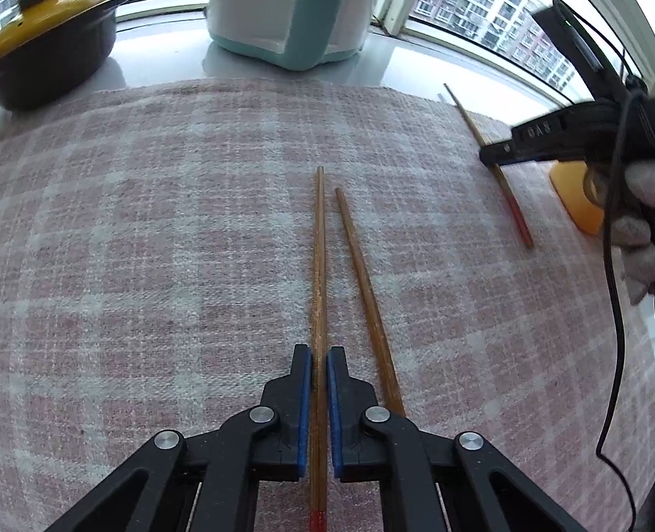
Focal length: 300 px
How far would I have to move to get from pixel (385, 352) to pixel (123, 355) in a straight line?
A) 11.8 centimetres B) 19.7 centimetres
A) 11.8 centimetres

how far past pixel (100, 203) is pixel (530, 206), depth-wise
A) 13.5 centimetres B) 9.6 centimetres
B) 9.6 centimetres

Could you estimate how far pixel (385, 352) is from the camera?
A) 13.4 centimetres B) 8.1 centimetres
A) 13.4 centimetres

Distance of pixel (162, 273) relative to pixel (530, 206)?
A) 28.4 centimetres B) 97.8 centimetres C) 52.7 centimetres
A) 28.4 centimetres

Depth of pixel (384, 143) from the viewer?
A) 11.8 centimetres B) 20.5 centimetres C) 6.8 centimetres
B) 20.5 centimetres

